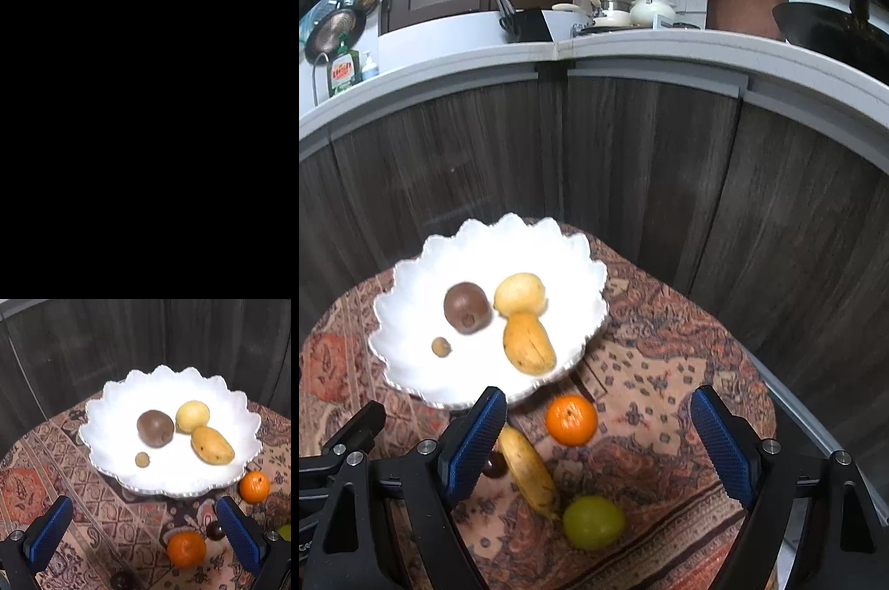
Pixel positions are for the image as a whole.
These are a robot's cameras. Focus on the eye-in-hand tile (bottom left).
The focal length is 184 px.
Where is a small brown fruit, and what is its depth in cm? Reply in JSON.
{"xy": [142, 459], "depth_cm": 27.6}
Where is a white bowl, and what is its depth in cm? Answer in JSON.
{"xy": [251, 416], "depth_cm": 26.5}
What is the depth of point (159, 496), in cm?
25.9
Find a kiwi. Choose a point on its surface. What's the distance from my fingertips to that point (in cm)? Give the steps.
Where the fingertips would meet: at (144, 493), depth ≈ 13.1 cm
Kiwi: at (155, 428), depth ≈ 27.9 cm
Forward = object depth - fingertip depth = 27.9 - 13.1 = 14.8 cm
Right of the fingertips ≈ 1.6 cm
Down from the fingertips ≈ -6.1 cm
Distance = sqrt(forward^2 + right^2 + down^2) = sqrt(14.8^2 + 1.6^2 + (-6.1)^2) = 16.1 cm
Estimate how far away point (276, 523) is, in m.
0.202
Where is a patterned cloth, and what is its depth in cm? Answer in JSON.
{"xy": [33, 482], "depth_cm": 28.4}
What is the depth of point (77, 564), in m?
0.194
